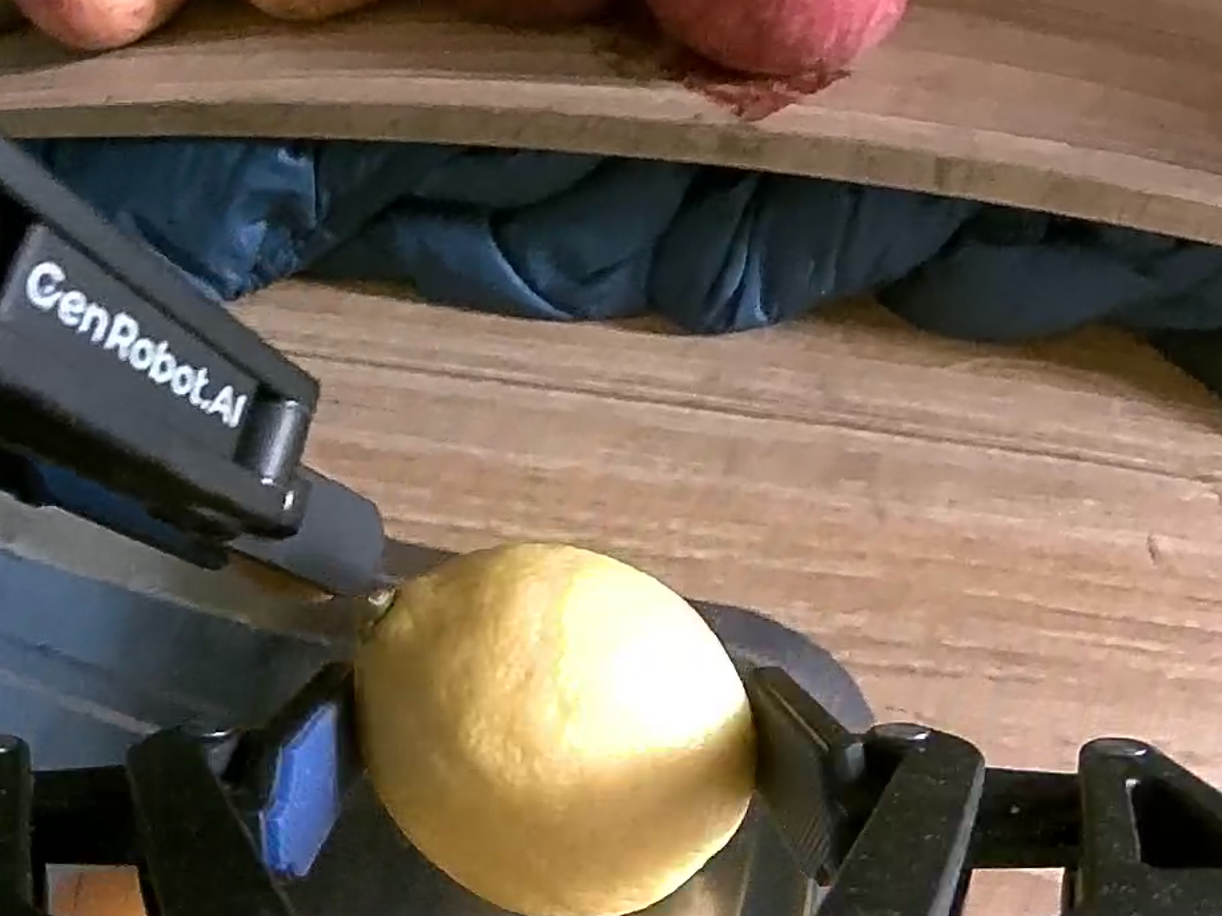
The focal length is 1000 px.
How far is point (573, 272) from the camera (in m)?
0.272
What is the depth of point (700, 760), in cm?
11.9
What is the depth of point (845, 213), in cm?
24.1
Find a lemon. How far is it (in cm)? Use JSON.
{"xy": [555, 723], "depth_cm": 11.6}
